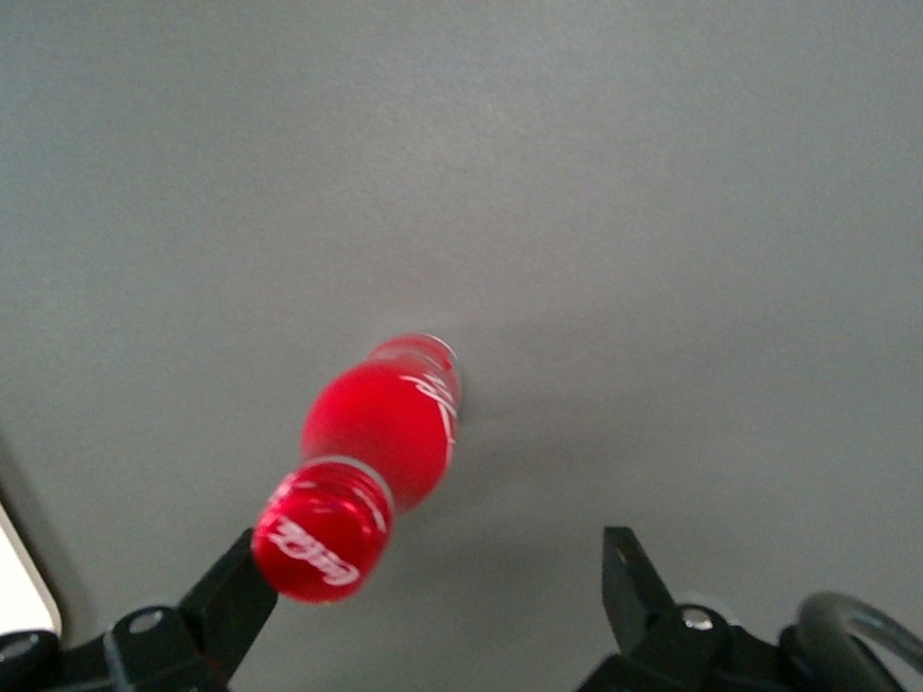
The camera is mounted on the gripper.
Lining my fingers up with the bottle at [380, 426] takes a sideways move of 1.4 cm to the left.
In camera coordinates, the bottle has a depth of 14.9 cm.
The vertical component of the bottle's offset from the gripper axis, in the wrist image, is 3.2 cm up.
